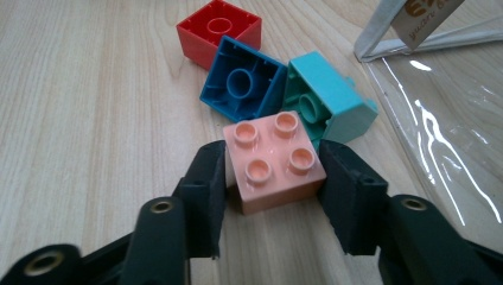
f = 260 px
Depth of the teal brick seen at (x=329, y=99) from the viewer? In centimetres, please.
It's 9.5 cm away.
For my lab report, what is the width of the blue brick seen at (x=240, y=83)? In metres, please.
Probably around 0.034 m.
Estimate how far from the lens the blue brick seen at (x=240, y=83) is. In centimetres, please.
It's about 11.7 cm away.
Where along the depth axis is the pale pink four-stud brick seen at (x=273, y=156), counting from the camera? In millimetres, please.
I'd say 86 mm.
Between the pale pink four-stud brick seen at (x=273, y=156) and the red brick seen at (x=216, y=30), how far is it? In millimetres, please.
84 mm
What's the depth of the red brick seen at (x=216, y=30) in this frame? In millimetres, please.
I'd estimate 135 mm.
